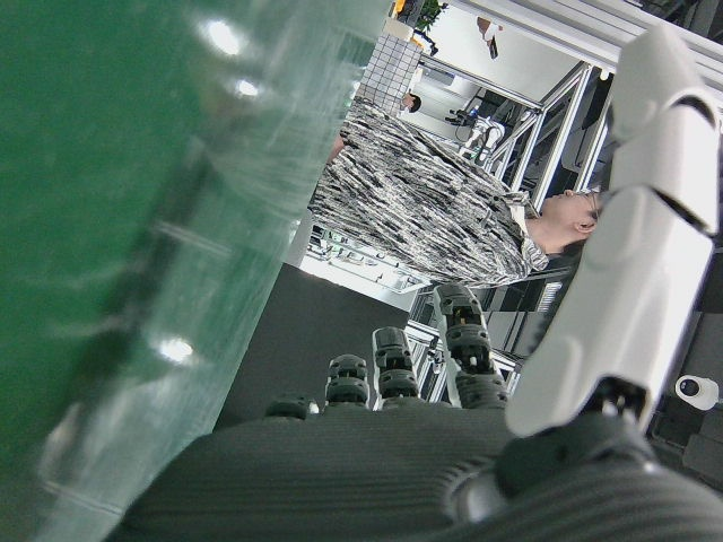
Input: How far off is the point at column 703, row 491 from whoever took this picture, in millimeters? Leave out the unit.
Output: 63
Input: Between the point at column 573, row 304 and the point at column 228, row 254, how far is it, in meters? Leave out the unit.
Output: 0.117
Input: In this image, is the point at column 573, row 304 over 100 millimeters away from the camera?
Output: No.
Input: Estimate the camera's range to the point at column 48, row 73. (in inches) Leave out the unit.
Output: 2.1
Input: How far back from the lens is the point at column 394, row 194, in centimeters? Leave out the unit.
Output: 126.4
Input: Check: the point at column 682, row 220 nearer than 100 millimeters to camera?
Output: Yes.
